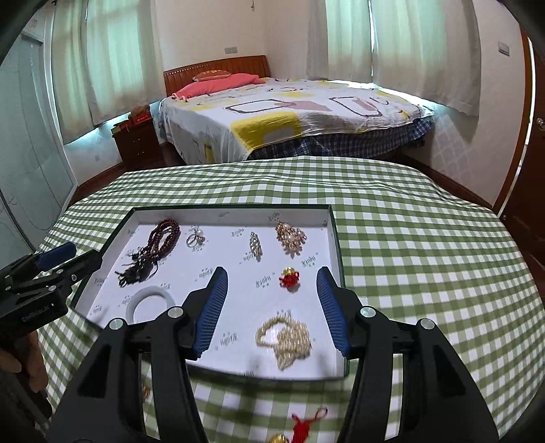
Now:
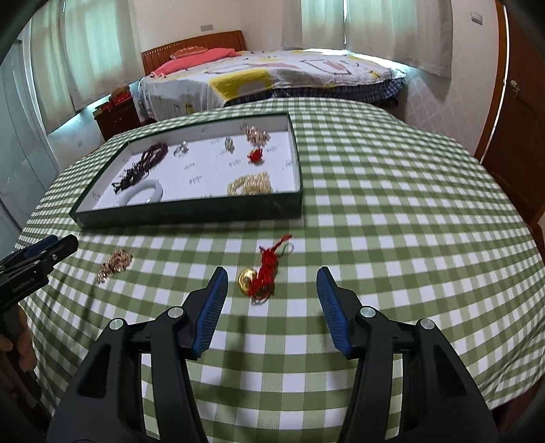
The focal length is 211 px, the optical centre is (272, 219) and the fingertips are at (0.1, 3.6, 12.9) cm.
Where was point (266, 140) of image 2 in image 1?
[302, 243]
